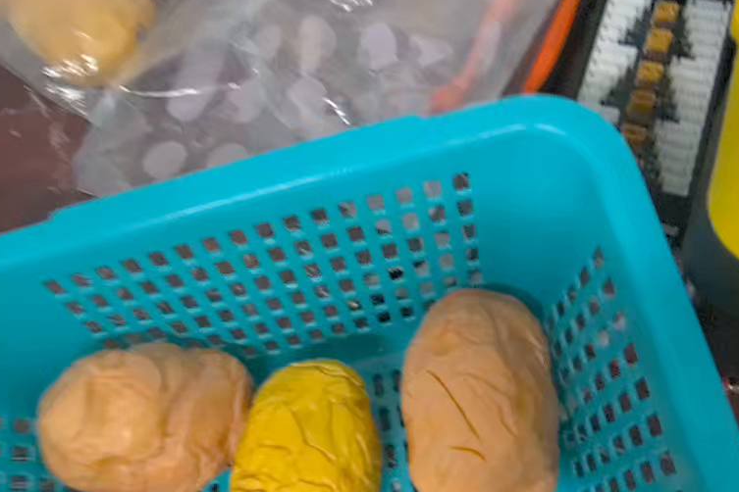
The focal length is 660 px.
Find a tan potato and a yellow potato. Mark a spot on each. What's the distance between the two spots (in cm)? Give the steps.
Tan potato: at (479, 387), depth ≈ 24.1 cm
Yellow potato: at (309, 461), depth ≈ 24.9 cm
Difference across the image ≈ 6.8 cm
Depth difference = 24.9 − 24.1 = 0.8 cm
Distance = √(difference across the image² + depth difference²) = √(6.8² + 0.8²) = 6.8 cm
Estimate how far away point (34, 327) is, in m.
0.265
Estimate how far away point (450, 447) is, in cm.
23.4
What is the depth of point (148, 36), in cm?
37.0
